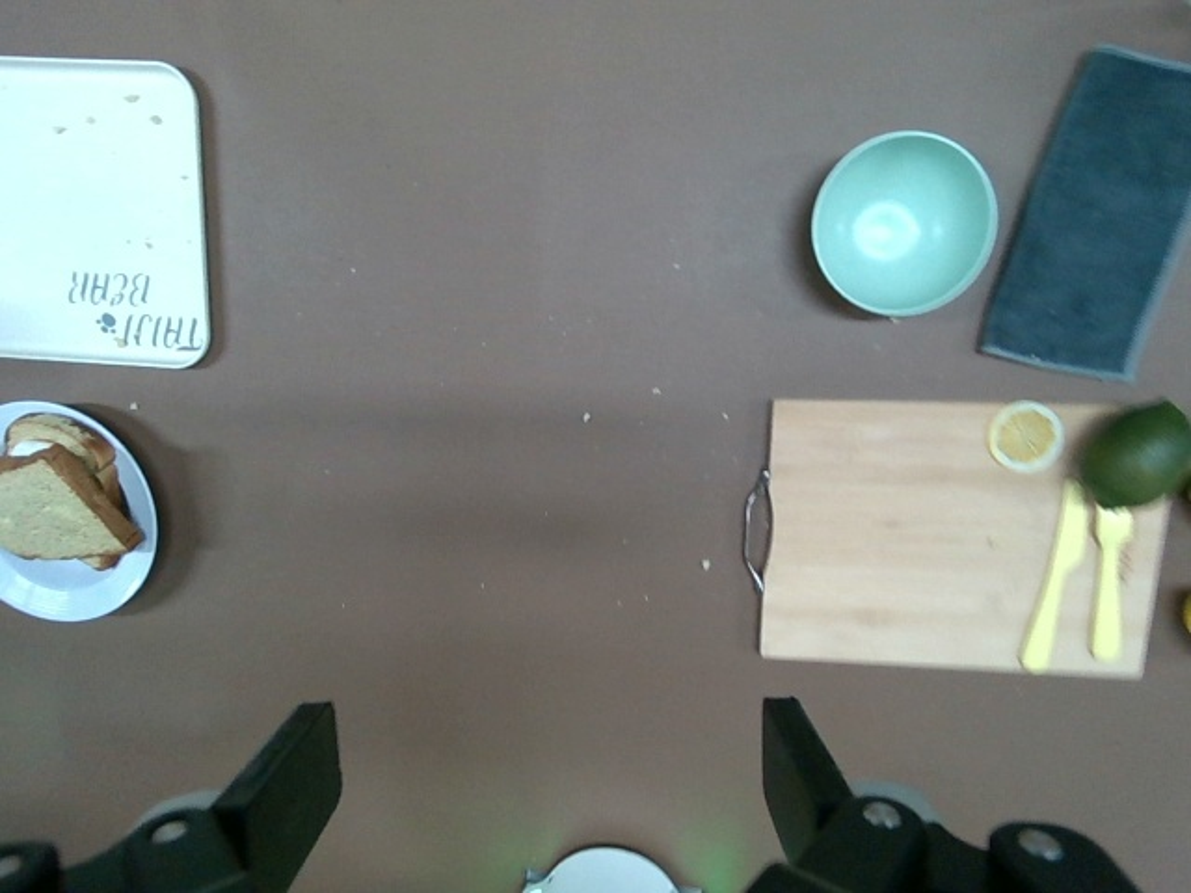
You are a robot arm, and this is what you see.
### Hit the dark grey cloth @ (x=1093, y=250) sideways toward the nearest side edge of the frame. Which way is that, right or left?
Right

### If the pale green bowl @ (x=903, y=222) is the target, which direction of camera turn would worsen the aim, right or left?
Left

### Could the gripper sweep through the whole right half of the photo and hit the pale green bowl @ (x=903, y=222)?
Yes

